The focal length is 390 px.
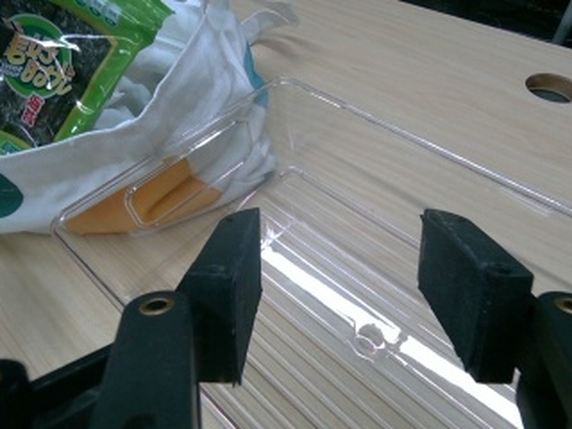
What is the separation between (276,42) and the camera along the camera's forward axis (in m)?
0.432

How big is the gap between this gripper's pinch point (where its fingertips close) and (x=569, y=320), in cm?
6.0

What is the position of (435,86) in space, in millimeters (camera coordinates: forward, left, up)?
(357, -141, 120)

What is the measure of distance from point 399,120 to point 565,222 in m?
0.148

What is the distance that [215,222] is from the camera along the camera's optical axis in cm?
27.3

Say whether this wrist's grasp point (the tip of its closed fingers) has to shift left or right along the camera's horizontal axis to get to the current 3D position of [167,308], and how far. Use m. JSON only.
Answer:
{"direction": "left", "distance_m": 0.036}

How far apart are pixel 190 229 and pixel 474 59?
0.328 m

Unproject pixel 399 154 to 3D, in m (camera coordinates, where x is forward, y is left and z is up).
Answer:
(0.303, -0.090, 0.047)

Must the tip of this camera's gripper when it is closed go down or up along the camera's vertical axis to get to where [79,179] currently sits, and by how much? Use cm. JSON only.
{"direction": "up", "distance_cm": 2.4}

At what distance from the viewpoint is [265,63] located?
406 mm

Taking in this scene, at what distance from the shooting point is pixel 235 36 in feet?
0.894

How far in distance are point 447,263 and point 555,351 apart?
29mm

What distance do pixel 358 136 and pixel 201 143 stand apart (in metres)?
0.145

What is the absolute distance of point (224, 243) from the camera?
0.086m

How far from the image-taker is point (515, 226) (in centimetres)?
25.1

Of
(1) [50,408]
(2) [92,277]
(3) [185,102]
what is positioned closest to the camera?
(1) [50,408]

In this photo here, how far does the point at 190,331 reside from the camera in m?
0.063

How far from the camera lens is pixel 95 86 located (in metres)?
0.248

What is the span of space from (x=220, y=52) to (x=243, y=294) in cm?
19.4

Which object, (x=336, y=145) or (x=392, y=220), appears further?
(x=336, y=145)

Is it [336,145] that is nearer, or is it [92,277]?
[92,277]

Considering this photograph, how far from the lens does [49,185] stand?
20.7cm

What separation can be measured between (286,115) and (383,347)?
0.218 meters

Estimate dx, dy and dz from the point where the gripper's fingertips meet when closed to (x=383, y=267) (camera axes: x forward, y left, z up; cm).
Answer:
(12.7, -4.5, -2.6)

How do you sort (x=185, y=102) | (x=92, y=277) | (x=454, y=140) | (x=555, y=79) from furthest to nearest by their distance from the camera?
(x=555, y=79) → (x=454, y=140) → (x=92, y=277) → (x=185, y=102)

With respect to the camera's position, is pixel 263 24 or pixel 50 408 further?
pixel 263 24

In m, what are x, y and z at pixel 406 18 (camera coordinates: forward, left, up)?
(0.450, -0.143, 0.232)
